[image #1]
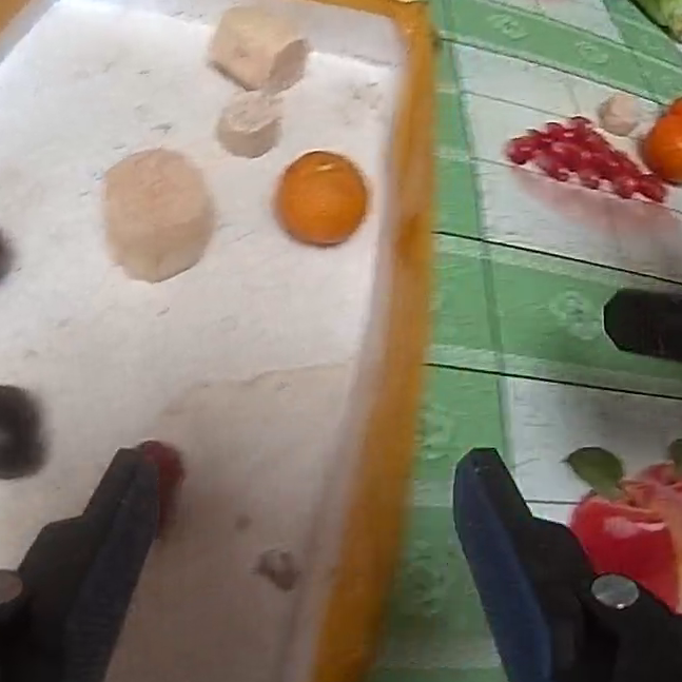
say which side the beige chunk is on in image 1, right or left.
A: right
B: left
B
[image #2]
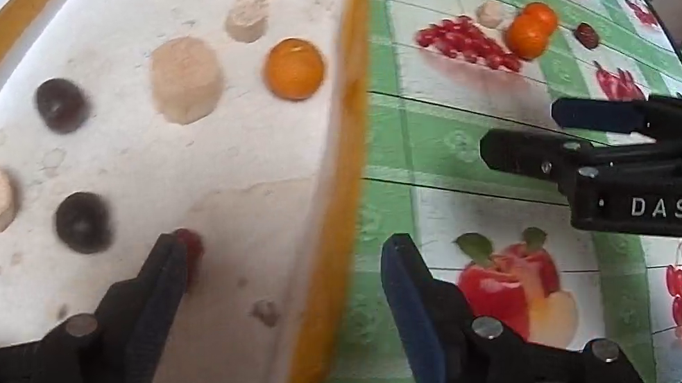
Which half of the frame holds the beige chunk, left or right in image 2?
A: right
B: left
B
